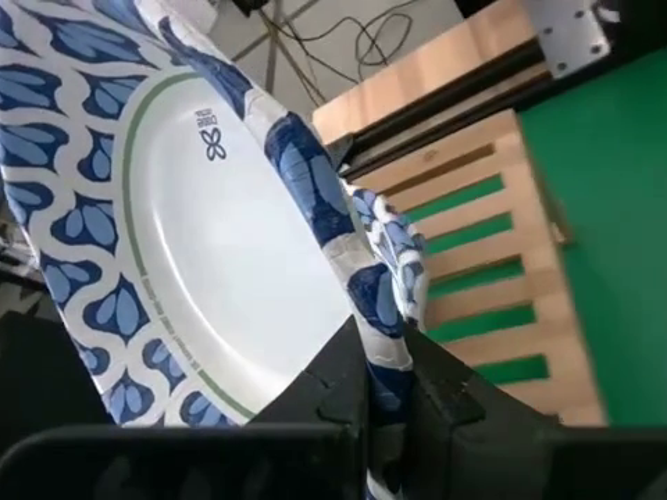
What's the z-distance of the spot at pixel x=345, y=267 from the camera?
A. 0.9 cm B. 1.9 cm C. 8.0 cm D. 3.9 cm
C.
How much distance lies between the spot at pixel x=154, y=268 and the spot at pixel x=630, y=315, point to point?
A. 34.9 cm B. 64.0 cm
A.
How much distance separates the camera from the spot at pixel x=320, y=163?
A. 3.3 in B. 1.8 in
A.
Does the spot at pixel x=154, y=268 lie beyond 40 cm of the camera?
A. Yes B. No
B.
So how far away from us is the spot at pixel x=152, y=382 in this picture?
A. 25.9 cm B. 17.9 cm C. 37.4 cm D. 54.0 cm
B.
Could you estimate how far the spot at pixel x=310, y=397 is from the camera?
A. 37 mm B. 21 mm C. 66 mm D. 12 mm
C.
